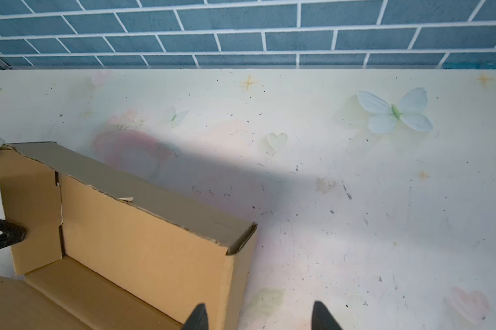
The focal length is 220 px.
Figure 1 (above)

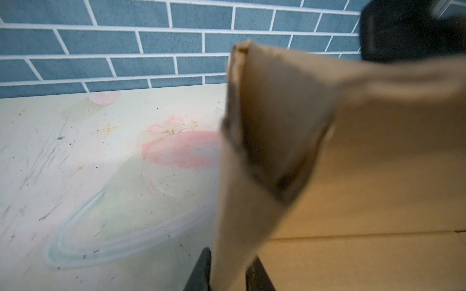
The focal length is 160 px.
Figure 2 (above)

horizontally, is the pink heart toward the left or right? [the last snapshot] left
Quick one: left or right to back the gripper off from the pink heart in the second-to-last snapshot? left
